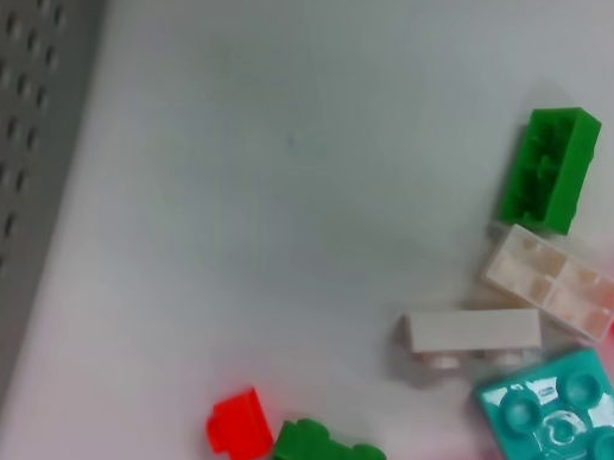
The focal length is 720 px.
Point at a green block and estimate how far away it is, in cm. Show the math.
Location: (550, 171)
Edge pixels: (530, 228), (566, 109)
Apparent size = √((566 - 530)² + (228 - 109)²) = 124 px
Actual size ≈ 3.2 cm
Distance = focal length · actual size / apparent size = 720 · 3.2 / 124 = 18.6 cm
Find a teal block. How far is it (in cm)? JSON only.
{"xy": [556, 414], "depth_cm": 18.0}
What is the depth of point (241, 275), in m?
0.199
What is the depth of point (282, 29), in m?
0.208
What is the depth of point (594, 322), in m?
0.181
